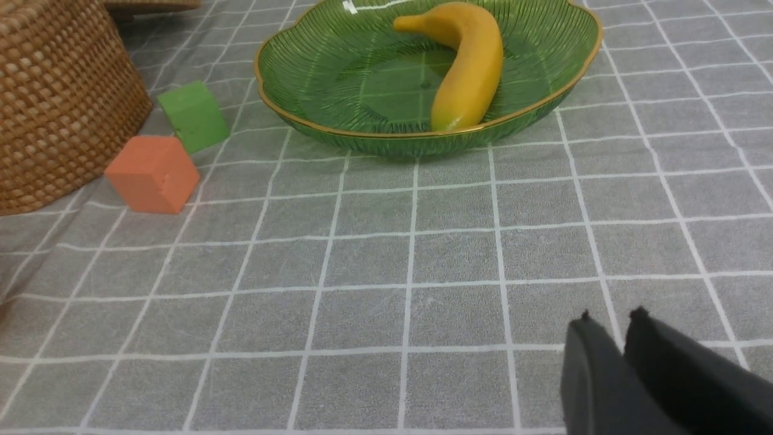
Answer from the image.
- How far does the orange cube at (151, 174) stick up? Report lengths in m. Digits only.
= 0.038
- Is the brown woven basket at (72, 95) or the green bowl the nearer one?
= brown woven basket
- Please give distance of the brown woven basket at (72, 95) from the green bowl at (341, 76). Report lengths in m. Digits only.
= 0.199
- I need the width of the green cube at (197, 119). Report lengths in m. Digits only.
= 0.035
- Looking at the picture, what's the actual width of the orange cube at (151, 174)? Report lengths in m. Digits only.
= 0.050
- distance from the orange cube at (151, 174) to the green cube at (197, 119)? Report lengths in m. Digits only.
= 0.079
